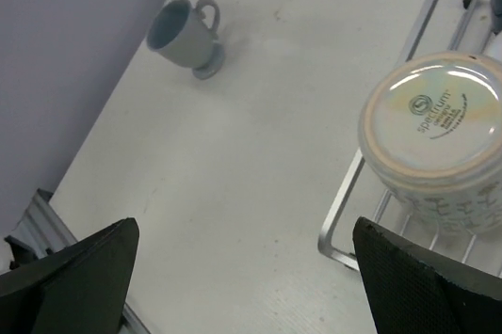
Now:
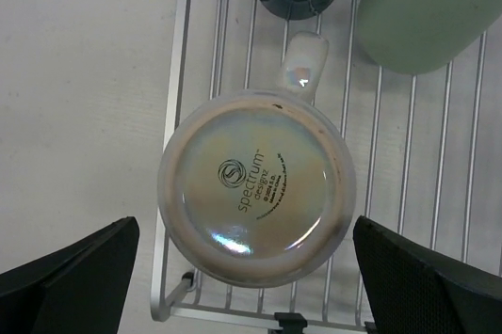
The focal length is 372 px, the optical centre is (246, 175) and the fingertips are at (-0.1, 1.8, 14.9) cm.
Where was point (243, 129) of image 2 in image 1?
[439, 74]
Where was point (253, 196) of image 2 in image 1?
[433, 122]
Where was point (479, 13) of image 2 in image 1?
out of view
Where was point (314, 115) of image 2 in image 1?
out of view
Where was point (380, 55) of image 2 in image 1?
out of view
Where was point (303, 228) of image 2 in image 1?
[469, 148]
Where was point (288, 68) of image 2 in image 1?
[495, 46]
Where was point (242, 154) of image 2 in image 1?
[433, 92]
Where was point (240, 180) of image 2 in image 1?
[426, 110]
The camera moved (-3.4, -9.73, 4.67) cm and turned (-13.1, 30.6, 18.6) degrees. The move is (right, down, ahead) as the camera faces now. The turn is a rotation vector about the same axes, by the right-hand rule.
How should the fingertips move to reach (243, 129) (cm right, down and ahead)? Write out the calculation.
In image 1: (439, 74)
Lens distortion: small
With the camera's turn undone = (439, 74) rotated by (13.1, -30.6, -18.6) degrees = (180, -37)
Parallax in y = -37 - 129 = -166 px
Pixels from centre = -37 - 175 = -212 px
Depth = (focal length * move down - pixels from centre * move ahead) / parallax = (372 * (-9.73) - (-212) * 4.67) / (-166) = (-3619.56 - (-990.04)) / (-166) = -2629.52 / (-166) = 15.8 cm
Right of the camera = (x - centre x) * depth / focal length = (243 - 246) * 15.8 / 372 = -0.1 cm
Down from the camera = (y - centre y) * depth / focal length = (129 - 175) * 15.8 / 372 = -2.0 cm
From the fingertips = (right, down, depth) - fingertips = (-0.1, -2.0, 15.8) - (-0.1, 1.8, 14.9) = (0.0, -3.8, 0.9) cm
If I closed now, would that point be between the fingertips? no
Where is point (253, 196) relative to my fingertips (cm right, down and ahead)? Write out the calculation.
In image 1: (433, 122)
Lens distortion: small
With the camera's turn undone = (433, 122) rotated by (13.1, -30.6, -18.6) degrees = (189, 15)
Parallax in y = 15 - 196 = -181 px
Pixels from centre = 15 - 175 = -160 px
Depth = (focal length * move down - pixels from centre * move ahead) / parallax = (372 * (-9.73) - (-160) * 4.67) / (-181) = (-3619.56 - (-747.2)) / (-181) = -2872.36 / (-181) = 15.9 cm
Right of the camera = (x - centre x) * depth / focal length = (253 - 246) * 15.9 / 372 = 0.3 cm
Down from the camera = (y - centre y) * depth / focal length = (196 - 175) * 15.9 / 372 = 0.9 cm
From the fingertips = (right, down, depth) - fingertips = (0.3, 0.9, 15.9) - (-0.1, 1.8, 14.9) = (0.4, -0.9, 1.0) cm
If I closed now, would that point be between the fingertips? maybe
